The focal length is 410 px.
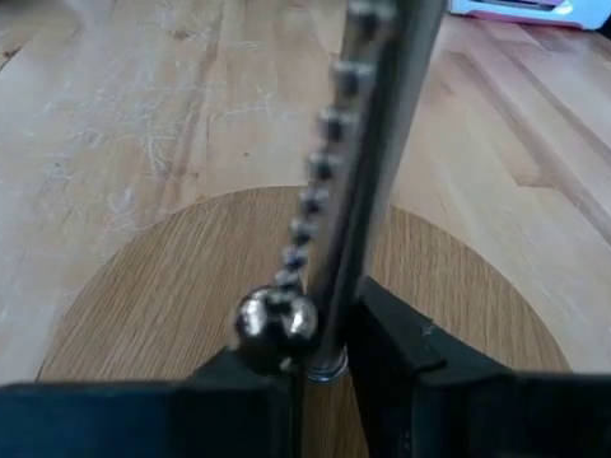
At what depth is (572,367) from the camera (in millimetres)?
158

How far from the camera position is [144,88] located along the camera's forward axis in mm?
271

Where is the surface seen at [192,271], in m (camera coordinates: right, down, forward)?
(-0.038, 0.014, 0.135)

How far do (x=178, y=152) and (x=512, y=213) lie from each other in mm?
185

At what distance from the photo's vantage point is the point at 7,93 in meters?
0.246

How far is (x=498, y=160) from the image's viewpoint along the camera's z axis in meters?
0.258

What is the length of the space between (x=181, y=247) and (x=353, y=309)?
7.8 cm

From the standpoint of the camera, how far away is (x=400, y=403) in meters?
0.065

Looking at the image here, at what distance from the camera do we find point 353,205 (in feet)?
0.234

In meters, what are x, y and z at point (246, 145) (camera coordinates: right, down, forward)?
(-0.035, -0.049, 0.237)

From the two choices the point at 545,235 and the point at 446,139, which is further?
the point at 446,139

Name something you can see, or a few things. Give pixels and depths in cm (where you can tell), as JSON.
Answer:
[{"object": "bead pull-chain", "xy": [313, 191]}, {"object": "wooden disc", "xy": [186, 293], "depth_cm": 12.8}]

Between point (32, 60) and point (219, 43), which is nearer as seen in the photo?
point (32, 60)

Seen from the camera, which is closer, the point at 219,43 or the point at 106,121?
the point at 106,121

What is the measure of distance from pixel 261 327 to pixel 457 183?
0.639 ft

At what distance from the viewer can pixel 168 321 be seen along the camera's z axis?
12.0 centimetres

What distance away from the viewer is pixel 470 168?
0.248 metres

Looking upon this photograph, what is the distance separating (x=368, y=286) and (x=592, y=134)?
0.970 ft
